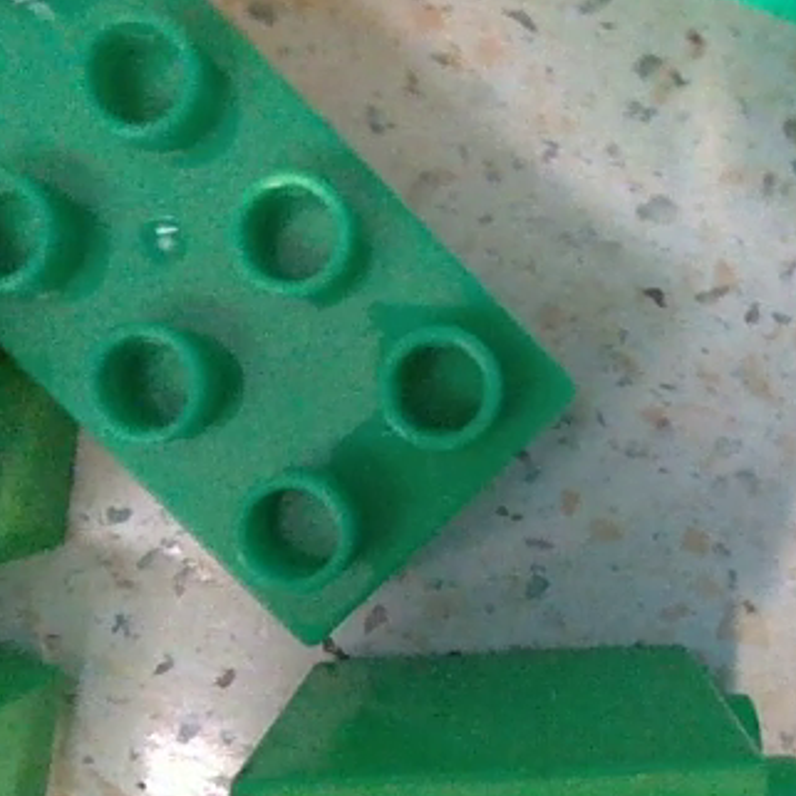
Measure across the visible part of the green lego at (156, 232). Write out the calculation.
Physical size ≈ 3.1 cm
Edge pixels: (22, 363), (296, 97)
Apparent size = sqrt((296 - 22)^2 + (363 - 97)^2) = 382 px
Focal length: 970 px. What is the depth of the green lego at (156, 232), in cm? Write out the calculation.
Distance = focal length * physical size / apparent size = 970 * 3.1 / 382 = 7.9 cm
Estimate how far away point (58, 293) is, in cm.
7.7
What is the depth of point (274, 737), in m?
0.079
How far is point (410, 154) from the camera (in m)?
0.094
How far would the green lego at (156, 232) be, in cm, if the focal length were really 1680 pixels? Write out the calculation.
Distance = focal length * physical size / apparent size = 1680 * 3.1 / 382 = 13.6 cm
